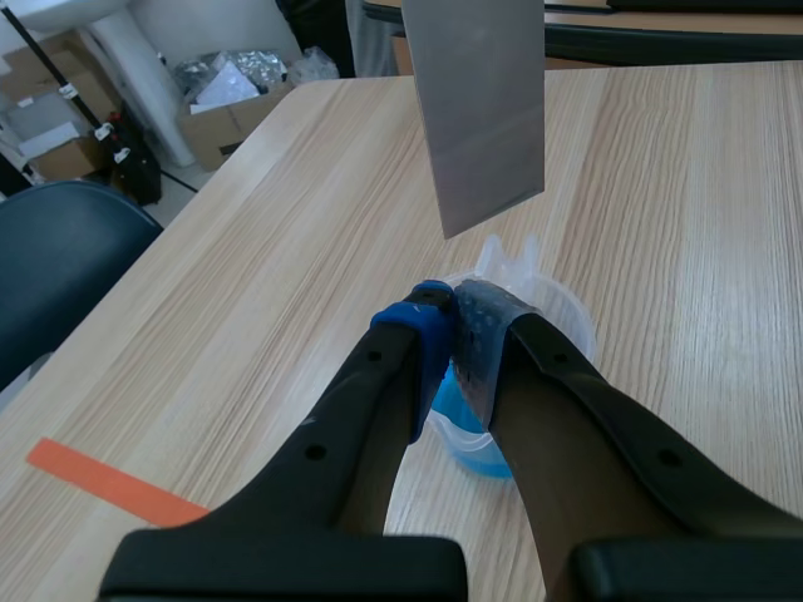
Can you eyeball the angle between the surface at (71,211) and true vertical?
31°
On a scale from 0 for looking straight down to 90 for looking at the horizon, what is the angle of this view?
43°
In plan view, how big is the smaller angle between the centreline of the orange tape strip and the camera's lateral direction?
23°
